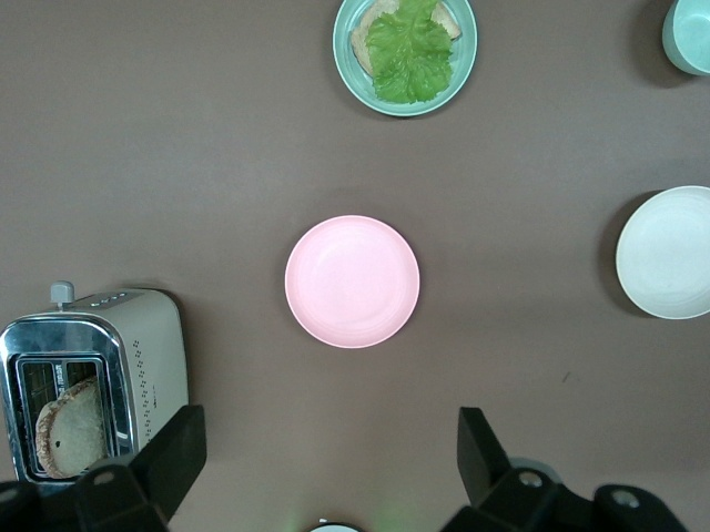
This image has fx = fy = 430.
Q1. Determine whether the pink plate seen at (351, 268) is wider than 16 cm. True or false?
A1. true

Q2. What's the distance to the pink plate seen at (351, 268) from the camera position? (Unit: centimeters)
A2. 65.5 cm

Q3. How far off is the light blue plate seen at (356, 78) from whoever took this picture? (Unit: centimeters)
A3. 60.4 cm

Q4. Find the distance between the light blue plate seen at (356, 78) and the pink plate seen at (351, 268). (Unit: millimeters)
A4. 274 mm

